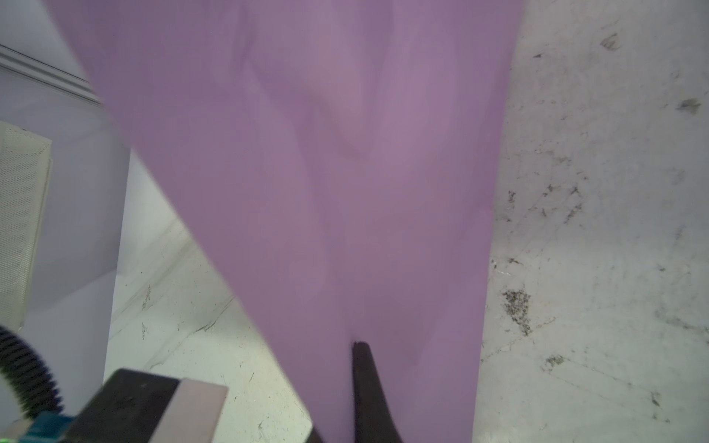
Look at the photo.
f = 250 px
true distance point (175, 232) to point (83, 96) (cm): 43.5
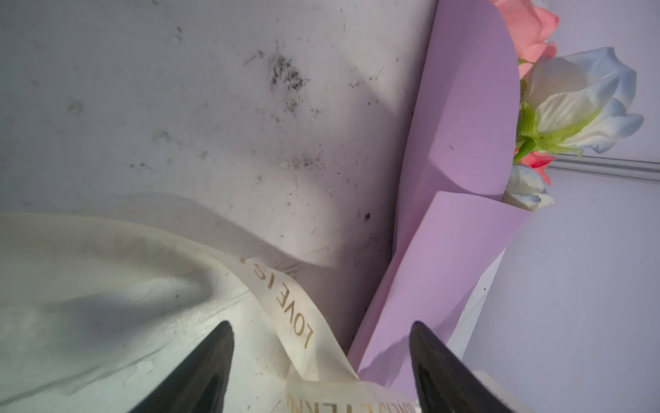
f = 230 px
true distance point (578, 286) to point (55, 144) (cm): 83.7
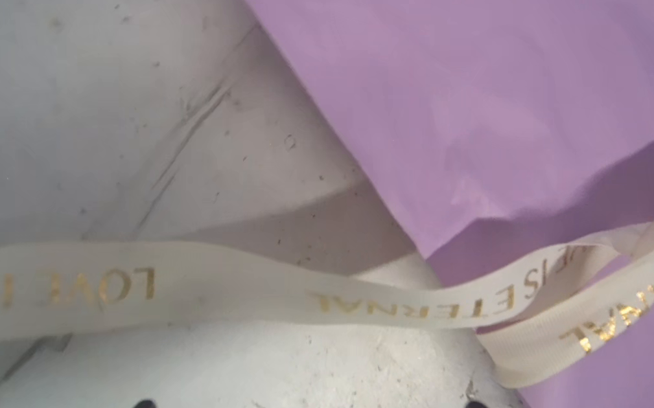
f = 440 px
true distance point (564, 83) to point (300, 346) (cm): 12.6
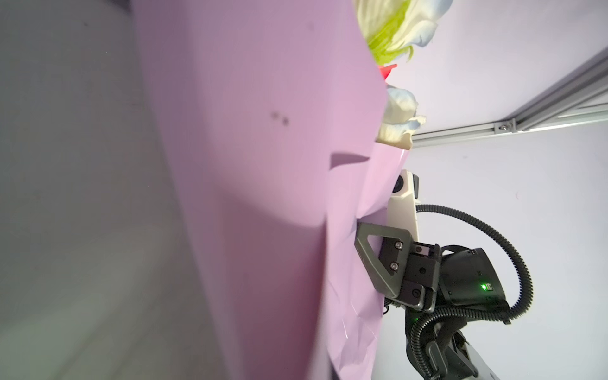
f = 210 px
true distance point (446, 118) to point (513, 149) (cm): 22.4
